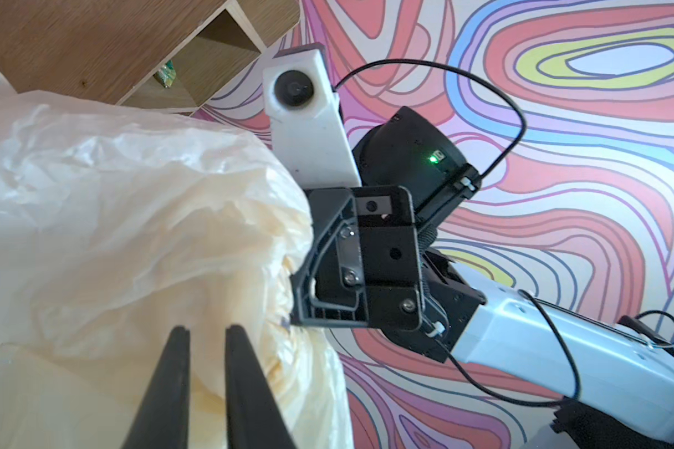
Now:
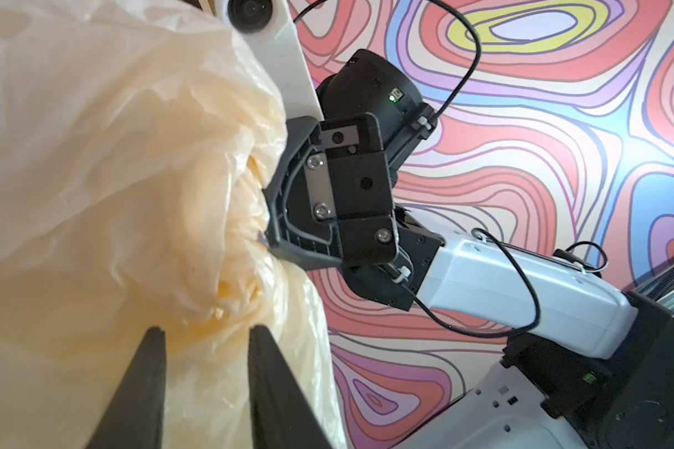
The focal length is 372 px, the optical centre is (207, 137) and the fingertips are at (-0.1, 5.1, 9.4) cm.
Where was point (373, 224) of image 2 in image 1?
[399, 294]
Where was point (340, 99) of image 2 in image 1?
[384, 152]
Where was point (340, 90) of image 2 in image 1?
[383, 143]
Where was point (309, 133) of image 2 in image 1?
[341, 209]
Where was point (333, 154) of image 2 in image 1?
[365, 223]
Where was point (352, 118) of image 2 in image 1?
[386, 189]
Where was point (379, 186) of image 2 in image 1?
[408, 257]
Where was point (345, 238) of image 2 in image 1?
[371, 303]
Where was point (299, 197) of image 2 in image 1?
[328, 267]
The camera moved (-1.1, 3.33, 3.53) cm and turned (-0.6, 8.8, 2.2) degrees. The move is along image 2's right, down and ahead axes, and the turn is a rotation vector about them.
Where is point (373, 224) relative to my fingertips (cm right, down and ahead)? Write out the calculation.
In image 1: (399, 294)
Lens distortion: small, but non-square pixels can throw off triangulation
Estimated depth ≈ 17.8 cm
Right of the camera ≈ 8.0 cm
Down from the camera ≈ 3.9 cm
Offset = (right, down, depth) − fingertips = (8.0, 3.9, 17.8) − (-0.1, 5.1, 9.4) = (8.1, -1.2, 8.4) cm
Between the fingers? no
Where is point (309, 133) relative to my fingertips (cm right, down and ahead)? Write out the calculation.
In image 1: (341, 209)
Lens distortion: small, but non-square pixels can throw off triangulation
Estimated depth ≈ 16.6 cm
Right of the camera = (x − centre x) × depth ÷ focal length = (309 − 207) × 16.6 ÷ 372 = 4.6 cm
Down from the camera = (y − centre y) × depth ÷ focal length = (133 − 137) × 16.6 ÷ 372 = -0.2 cm
Offset = (right, down, depth) − fingertips = (4.6, -0.2, 16.6) − (-0.1, 5.1, 9.4) = (4.7, -5.3, 7.2) cm
Between the fingers? no
